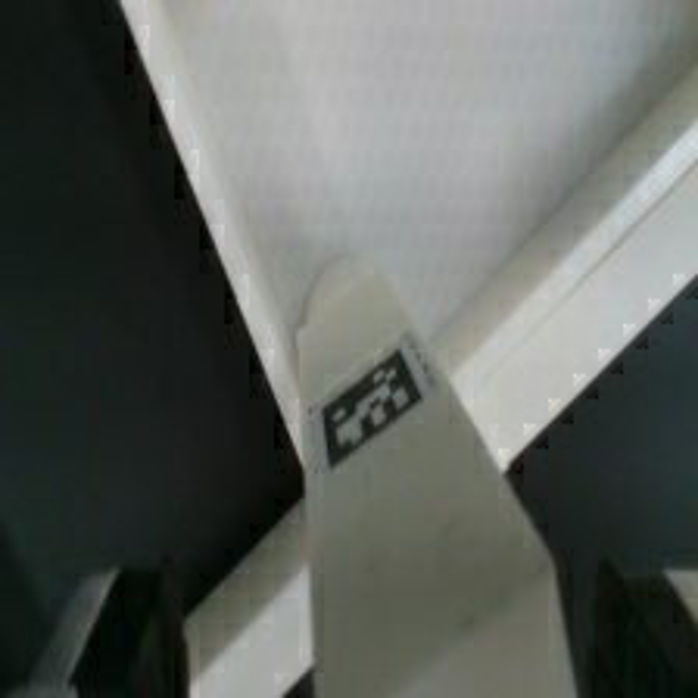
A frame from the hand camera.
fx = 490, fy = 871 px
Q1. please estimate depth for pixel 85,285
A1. approximately 174 millimeters

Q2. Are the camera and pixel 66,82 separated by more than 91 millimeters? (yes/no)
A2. yes

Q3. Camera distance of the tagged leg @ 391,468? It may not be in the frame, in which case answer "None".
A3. approximately 87 millimeters

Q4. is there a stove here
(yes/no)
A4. no

